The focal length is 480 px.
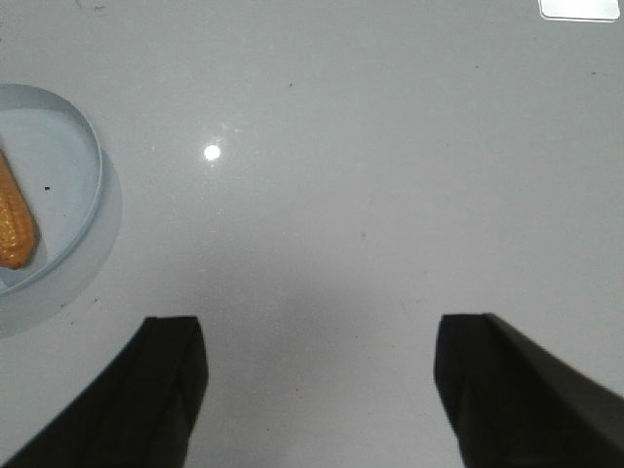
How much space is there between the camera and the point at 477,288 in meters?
0.347

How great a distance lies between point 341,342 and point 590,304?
17.8cm

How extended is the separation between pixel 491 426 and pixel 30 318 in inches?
13.75

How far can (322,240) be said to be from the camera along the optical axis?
36.2 cm

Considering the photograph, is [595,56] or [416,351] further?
[595,56]

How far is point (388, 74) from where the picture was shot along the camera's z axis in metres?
0.419

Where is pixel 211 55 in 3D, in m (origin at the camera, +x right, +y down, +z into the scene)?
(-0.087, -0.149, 0.430)

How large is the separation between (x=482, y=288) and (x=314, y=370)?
0.439ft

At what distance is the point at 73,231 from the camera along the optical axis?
1.206ft

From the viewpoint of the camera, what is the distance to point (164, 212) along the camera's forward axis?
373mm

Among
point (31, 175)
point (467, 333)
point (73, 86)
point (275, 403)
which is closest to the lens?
point (467, 333)

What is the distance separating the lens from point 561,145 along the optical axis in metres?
0.390

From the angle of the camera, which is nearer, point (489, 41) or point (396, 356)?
point (396, 356)

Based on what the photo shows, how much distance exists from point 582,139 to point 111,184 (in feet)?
1.246

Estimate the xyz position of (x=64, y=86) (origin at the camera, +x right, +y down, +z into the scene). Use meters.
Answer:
(-0.211, -0.118, 0.420)

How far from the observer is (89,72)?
1.393 ft

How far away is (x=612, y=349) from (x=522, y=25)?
0.286 metres

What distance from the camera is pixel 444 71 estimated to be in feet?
1.376

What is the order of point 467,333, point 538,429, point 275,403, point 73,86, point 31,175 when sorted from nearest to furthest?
point 538,429 → point 467,333 → point 275,403 → point 31,175 → point 73,86

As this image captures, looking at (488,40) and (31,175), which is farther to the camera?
(488,40)

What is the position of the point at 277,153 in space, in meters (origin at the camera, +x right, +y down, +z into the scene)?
(-0.026, -0.056, 0.391)

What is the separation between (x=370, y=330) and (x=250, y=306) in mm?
87

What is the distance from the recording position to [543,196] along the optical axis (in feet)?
1.226
